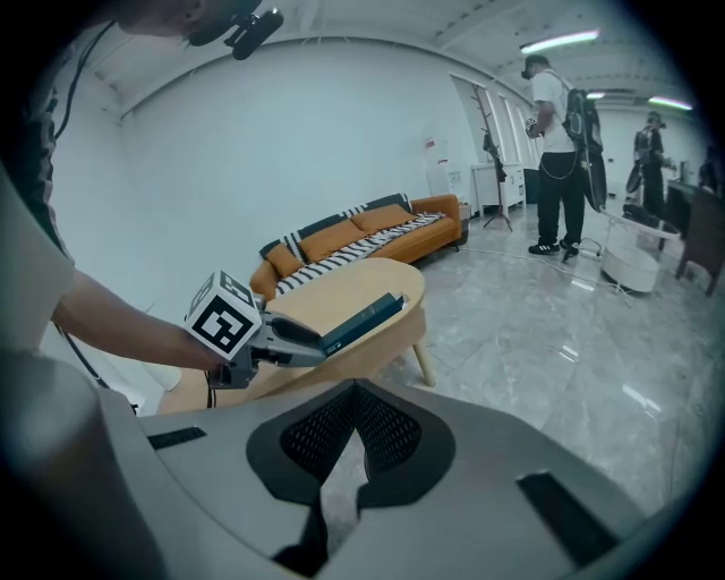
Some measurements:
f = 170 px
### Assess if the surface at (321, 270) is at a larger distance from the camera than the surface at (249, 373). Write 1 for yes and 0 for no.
1

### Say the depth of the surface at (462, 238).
1.58 m.

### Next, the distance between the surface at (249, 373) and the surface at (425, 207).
1.79 m.

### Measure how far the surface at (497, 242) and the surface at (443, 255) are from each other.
0.59 m.

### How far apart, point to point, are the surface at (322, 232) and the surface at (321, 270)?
0.44 m.

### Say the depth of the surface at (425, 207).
1.49 m.

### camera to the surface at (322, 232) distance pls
1.36 m.

